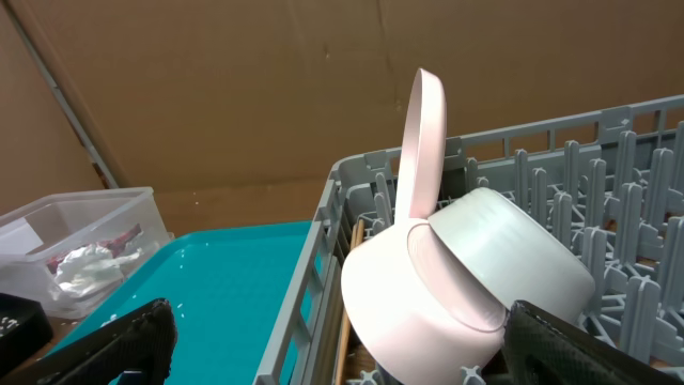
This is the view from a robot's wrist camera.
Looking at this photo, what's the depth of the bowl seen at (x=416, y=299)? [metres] 0.198 m.
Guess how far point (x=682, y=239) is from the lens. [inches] 9.5 in.
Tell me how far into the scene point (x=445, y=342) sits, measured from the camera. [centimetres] 19.4 cm.
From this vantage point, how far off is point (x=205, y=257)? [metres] 0.520 m.
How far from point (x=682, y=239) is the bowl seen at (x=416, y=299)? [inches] 8.0 in.
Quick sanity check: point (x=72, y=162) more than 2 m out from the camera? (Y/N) N.
